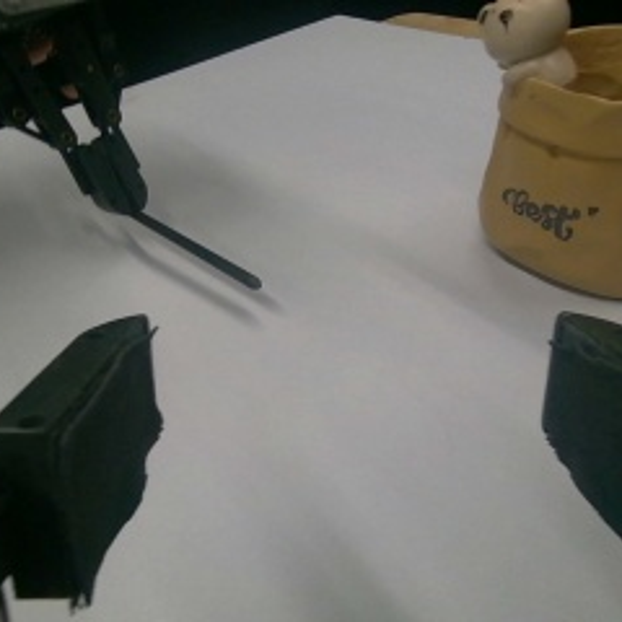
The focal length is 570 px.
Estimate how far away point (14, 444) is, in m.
0.062
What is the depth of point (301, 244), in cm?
28.0
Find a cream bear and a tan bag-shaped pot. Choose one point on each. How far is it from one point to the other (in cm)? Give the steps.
Cream bear: at (535, 42), depth ≈ 18.5 cm
Tan bag-shaped pot: at (612, 143), depth ≈ 17.5 cm
Offset across the image ≈ 4.2 cm
Depth offset = 18.5 − 17.5 = 1.0 cm
Straight-line distance = √(offset across the image² + depth offset²) = √(4.2² + 1.0²) = 4.3 cm
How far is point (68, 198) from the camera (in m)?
0.367
